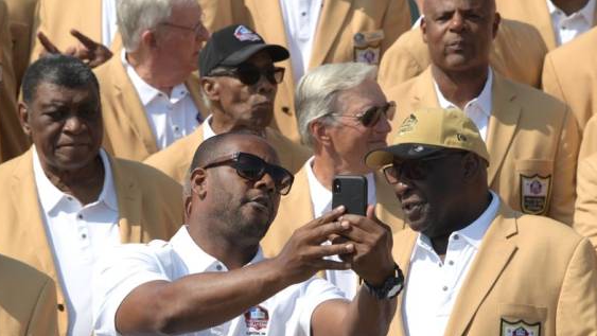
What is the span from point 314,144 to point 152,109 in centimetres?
244

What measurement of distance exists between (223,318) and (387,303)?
1.67 feet

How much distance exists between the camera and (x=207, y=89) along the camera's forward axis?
1806cm

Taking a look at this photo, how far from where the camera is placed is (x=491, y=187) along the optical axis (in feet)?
57.5

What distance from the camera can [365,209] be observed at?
1124 centimetres

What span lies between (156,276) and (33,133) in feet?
15.5

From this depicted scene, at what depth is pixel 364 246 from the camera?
1114 cm

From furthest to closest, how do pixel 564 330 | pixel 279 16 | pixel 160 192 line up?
pixel 279 16
pixel 160 192
pixel 564 330

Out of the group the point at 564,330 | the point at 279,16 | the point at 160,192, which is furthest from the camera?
the point at 279,16

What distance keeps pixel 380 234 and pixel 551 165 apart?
660cm

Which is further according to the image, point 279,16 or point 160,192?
point 279,16

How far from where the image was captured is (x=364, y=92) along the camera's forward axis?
668 inches

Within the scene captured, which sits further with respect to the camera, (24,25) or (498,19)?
(24,25)

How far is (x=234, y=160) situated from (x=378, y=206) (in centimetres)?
367

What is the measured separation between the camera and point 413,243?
14.9 meters

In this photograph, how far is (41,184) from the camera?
17003 millimetres

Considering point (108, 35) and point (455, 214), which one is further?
point (108, 35)

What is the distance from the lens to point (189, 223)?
1323cm

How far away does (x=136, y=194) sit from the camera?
55.3 feet

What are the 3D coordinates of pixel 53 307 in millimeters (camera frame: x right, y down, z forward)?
(-969, 554, 15370)

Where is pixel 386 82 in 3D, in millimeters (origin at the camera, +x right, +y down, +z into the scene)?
(447, -436, 19743)

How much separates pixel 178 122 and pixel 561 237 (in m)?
5.06

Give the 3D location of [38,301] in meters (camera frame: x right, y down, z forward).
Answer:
(-1.02, 0.53, 15.27)
